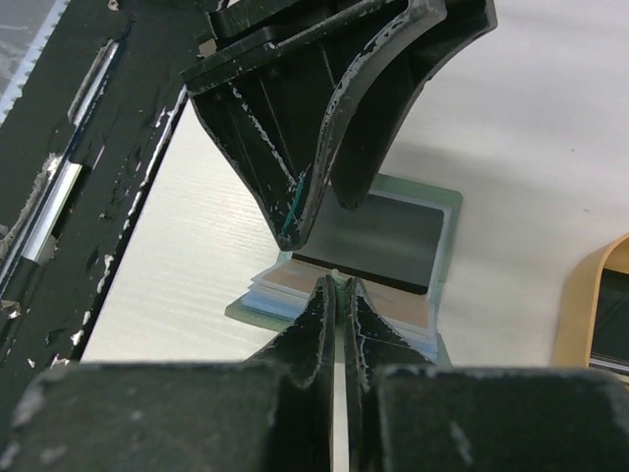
| estimated depth of the spot at column 247, row 26 | 6.3 in |
| the spot at column 504, row 219 distance from the spot at column 624, row 43 | 6.6 in |
| which nearer the spot at column 204, row 149 vs the spot at column 503, row 297 | the spot at column 503, row 297 |
| depth reading for the spot at column 605, row 341 | 8.7 in |
